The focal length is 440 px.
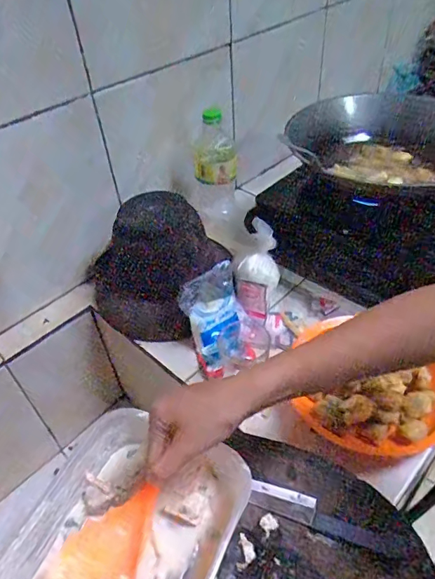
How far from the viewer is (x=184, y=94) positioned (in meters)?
0.72

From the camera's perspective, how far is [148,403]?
89.5 centimetres

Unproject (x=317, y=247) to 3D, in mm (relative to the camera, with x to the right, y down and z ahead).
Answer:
(173, -73, 760)

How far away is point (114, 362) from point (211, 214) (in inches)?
13.42

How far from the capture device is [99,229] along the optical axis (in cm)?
74.9

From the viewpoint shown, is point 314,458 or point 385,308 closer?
point 385,308

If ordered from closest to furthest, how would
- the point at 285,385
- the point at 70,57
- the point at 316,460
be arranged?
the point at 285,385
the point at 316,460
the point at 70,57

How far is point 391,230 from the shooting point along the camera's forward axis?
68.8 centimetres

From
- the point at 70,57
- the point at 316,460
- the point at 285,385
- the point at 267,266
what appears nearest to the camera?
the point at 285,385

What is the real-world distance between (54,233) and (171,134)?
0.26m

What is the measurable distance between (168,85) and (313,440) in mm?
557

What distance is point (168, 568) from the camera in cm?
41.1

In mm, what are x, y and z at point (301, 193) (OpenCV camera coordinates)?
(131, -150, 686)

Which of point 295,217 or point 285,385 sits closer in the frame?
point 285,385

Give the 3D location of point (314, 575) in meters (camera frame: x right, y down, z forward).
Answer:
(0.089, 0.263, 0.404)

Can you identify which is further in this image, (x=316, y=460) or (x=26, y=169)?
(x=26, y=169)

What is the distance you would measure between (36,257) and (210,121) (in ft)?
1.16

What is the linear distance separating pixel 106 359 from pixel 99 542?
19.34 inches

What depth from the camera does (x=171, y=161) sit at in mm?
779

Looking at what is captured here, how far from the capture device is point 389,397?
0.55 meters

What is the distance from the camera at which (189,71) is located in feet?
2.26

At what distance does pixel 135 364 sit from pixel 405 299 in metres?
0.59

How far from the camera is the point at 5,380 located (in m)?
0.71
